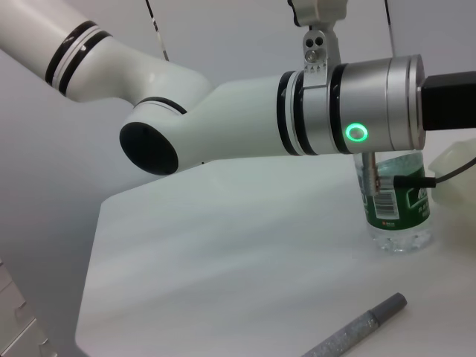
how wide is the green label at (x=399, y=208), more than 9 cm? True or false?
false
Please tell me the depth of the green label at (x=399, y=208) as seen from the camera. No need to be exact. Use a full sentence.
The depth of the green label at (x=399, y=208) is 41 cm.
